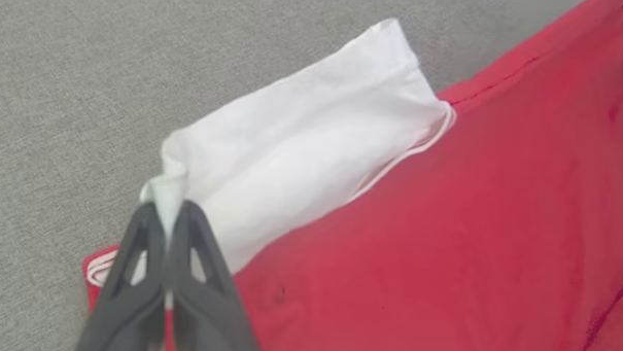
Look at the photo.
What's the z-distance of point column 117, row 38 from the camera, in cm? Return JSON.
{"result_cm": 32.9}

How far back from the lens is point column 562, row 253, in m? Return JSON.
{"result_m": 0.336}

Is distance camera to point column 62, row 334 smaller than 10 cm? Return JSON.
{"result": false}

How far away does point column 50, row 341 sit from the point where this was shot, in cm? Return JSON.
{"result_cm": 21.2}

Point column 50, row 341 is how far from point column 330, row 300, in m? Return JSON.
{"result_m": 0.140}

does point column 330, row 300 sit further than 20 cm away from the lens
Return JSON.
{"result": true}

